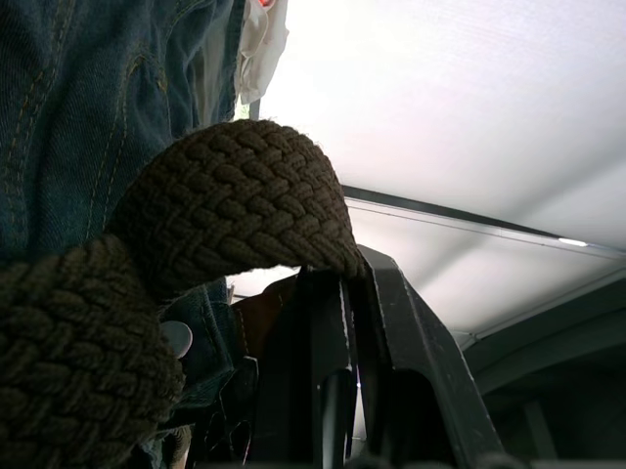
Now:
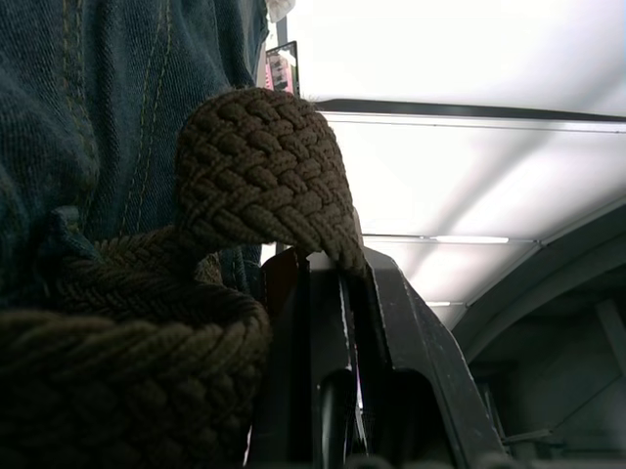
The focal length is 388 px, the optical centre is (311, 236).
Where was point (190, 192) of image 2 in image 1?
on the gripper
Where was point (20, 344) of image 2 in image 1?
on the gripper
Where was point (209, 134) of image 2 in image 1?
on the gripper
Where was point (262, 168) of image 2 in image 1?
moved
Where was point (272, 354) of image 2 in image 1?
on the gripper
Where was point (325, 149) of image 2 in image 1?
on the gripper
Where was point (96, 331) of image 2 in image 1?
on the gripper
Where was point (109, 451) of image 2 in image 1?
on the gripper
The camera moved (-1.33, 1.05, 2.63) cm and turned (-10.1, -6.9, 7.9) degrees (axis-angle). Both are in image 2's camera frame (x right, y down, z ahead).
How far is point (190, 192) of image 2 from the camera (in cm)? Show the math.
Same point in image 1: it moves with the camera, so can't triangulate
Depth by eye ≈ 7.6 cm
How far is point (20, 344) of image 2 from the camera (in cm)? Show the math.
Same point in image 1: it moves with the camera, so can't triangulate
Depth by eye ≈ 6.1 cm
